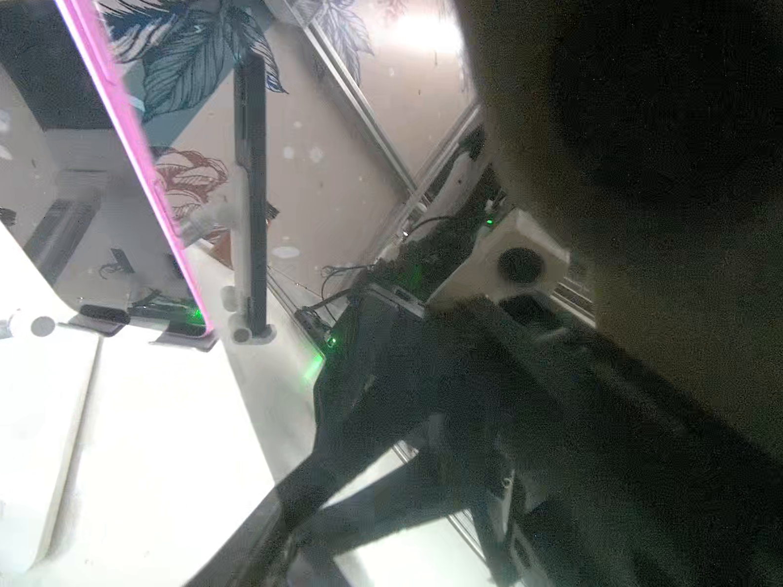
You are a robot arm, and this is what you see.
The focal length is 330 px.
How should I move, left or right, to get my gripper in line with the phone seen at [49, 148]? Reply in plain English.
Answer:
The side of the gripper that the phone seen at [49, 148] is on is the left.
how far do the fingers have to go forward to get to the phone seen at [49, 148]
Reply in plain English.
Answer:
The remaining forward travel before the fingers are even with the phone seen at [49, 148] is 1.5 inches.
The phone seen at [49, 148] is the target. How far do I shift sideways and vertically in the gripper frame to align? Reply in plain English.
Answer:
In the end effector's frame, pointing the fingers straight at the phone seen at [49, 148] calls for a shift of 4.2 inches left and 3.1 inches up.
